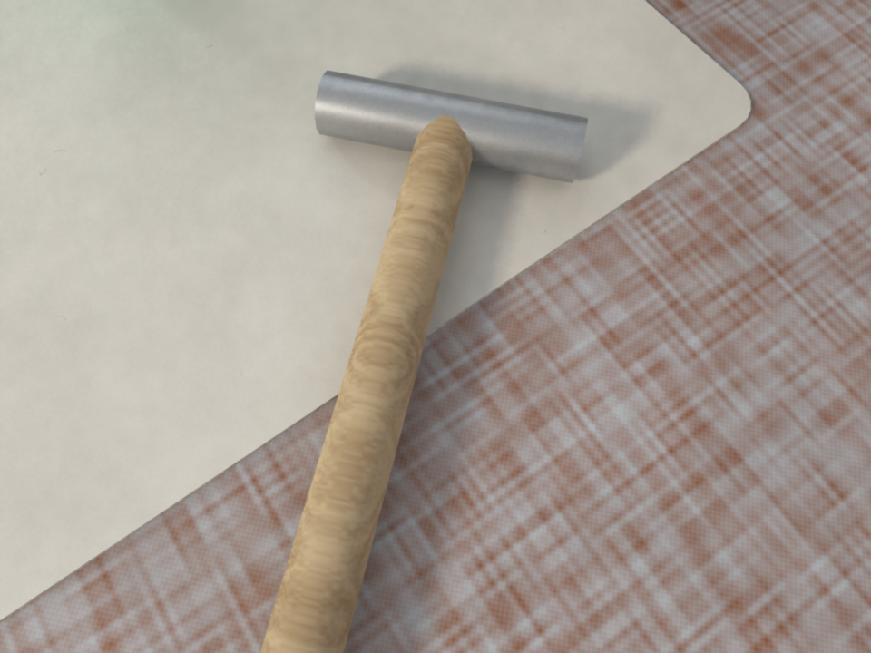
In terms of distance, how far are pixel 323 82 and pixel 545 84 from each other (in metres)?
0.103

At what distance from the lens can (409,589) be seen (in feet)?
0.738

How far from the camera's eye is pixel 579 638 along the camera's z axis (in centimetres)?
21.9

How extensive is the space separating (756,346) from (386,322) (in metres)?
0.144

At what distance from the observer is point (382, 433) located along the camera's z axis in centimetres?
22.0

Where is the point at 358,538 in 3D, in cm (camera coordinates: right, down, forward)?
(-2.4, 6.7, 20.9)

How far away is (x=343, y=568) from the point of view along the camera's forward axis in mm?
204

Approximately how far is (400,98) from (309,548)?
17.5 cm

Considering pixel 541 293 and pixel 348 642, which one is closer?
pixel 348 642

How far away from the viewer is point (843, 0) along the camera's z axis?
32.6cm

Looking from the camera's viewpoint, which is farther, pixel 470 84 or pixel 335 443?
pixel 470 84

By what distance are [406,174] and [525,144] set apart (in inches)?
1.93

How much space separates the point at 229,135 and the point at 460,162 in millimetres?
108

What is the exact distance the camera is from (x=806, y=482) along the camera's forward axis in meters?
0.238

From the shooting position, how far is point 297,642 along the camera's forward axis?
19.4 centimetres

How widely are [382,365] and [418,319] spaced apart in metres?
0.023

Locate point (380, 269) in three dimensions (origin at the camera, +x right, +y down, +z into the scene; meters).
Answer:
(-0.020, -0.021, 0.245)

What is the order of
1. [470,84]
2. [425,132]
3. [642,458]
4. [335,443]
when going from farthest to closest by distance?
[470,84] > [425,132] > [642,458] > [335,443]

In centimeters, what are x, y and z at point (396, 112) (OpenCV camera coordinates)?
(-1.6, -8.7, 26.8)

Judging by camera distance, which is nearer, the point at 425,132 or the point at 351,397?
the point at 351,397

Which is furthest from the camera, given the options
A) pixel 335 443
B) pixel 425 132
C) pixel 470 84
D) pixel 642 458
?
pixel 470 84

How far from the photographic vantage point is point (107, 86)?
30.6 cm

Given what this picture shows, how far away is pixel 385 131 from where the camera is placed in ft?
0.895
